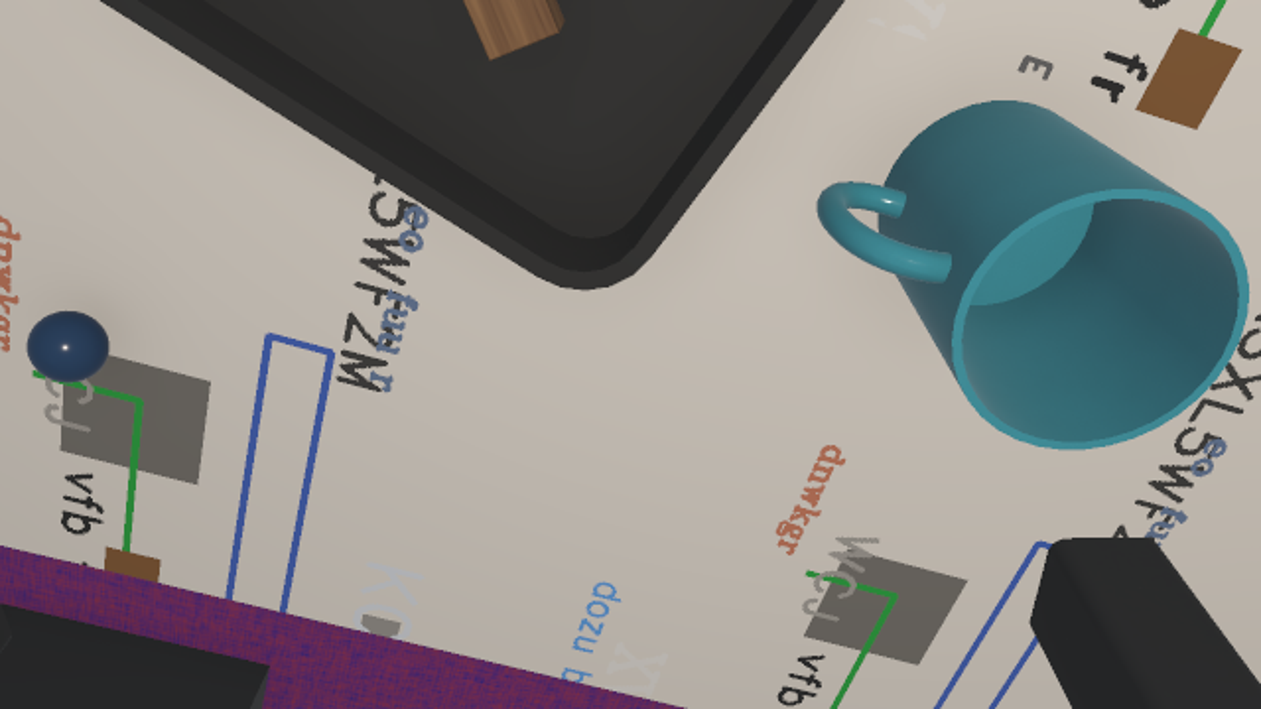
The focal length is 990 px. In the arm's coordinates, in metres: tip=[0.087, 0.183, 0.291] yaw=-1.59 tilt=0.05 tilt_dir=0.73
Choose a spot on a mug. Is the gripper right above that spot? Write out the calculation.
Mug: at (1068, 290)
Where the gripper would land: (614, 52)
Offset right in the image ≈ 0.180 m
Offset up in the image ≈ -0.087 m
Image right, in the arm's axes = (cos(yaw), sin(yaw)) = (cos(-1.59), sin(-1.59)) = (-0.019, -1.000)
Image up, in the arm's axes = (-sin(yaw), cos(yaw)) = (1.000, -0.019)
Move = offset right × image right + offset up × image up = 0.180 × (-0.019, -1.000) + (-0.087) × (1.000, -0.019) = (-0.090, -0.178) m
New position = tip + move = (0.087, 0.183) + (-0.090, -0.178) = (-0.003, 0.005) m
Length of the move = √((-0.090)² + (-0.178)²) = 0.199 m
Lined up (within 0.02 m)? 0.199 ≥ 0.02, so no
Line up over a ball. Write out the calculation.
Ball: at (67, 347)
Where the gripper would land: (614, 52)
Offset right in the image ≈ -0.223 m
Offset up in the image ≈ -0.113 m
Image right, in the arm's axes = (cos(yaw), sin(yaw)) = (cos(-1.59), sin(-1.59)) = (-0.019, -1.000)
Image up, in the arm's axes = (-sin(yaw), cos(yaw)) = (1.000, -0.019)
Move = offset right × image right + offset up × image up = -0.223 × (-0.019, -1.000) + (-0.113) × (1.000, -0.019) = (-0.109, 0.225) m
New position = tip + move = (0.087, 0.183) + (-0.109, 0.225) = (-0.022, 0.408) m
Length of the move = √((-0.109)² + 0.225²) = 0.250 m
Lined up already (within 0.02 m)? 0.250 ≥ 0.02, so no
